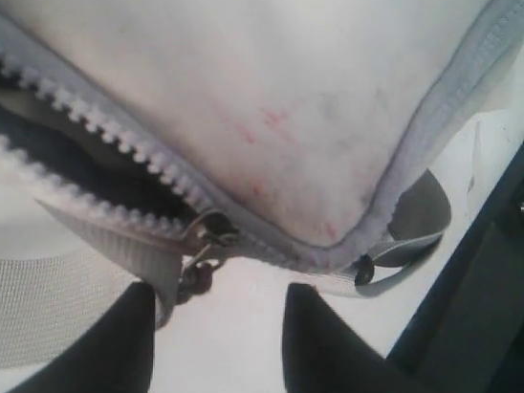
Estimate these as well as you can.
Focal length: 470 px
If the picture were mirrored top-to-bottom, would the grey teeth at (88, 113) then sit nearer the top edge than the small metal zip slider at (215, 234)? no
Which side of the small metal zip slider at (215, 234) is the inner side, facing the grey teeth at (88, 113), in the image, right or left? left
If a robot sorting these two by position mixed up its rule and ordered them right-to-left instead of left-to-right, which comes first, the grey teeth at (88, 113) or the small metal zip slider at (215, 234)? the small metal zip slider
